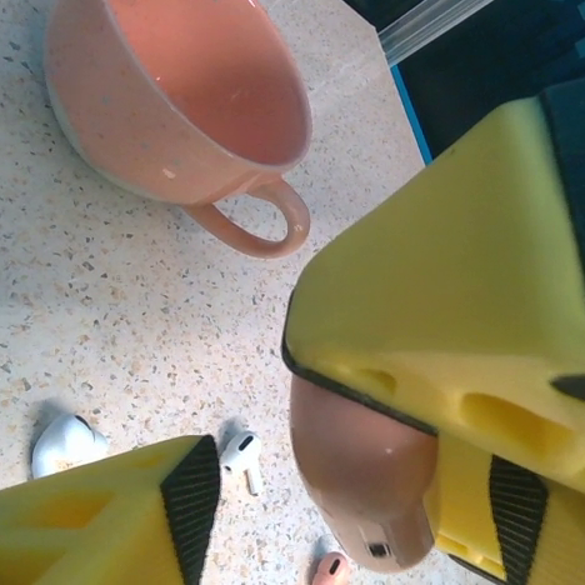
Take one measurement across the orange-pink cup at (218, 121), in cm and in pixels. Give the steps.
Real size ≈ 11.5 cm
Opposite edges: (59, 121), (310, 121)
Size in the image = 310 - 59 = 251 px
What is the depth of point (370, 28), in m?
0.667
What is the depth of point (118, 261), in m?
0.221
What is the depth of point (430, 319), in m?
0.048
